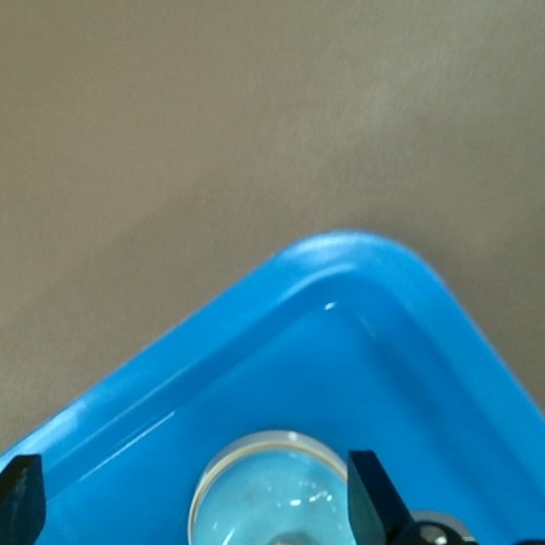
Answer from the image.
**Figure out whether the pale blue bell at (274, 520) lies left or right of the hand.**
Right.

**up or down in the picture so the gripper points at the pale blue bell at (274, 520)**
Down.

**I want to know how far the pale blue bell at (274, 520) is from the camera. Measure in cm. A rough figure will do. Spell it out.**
Sixteen centimetres.

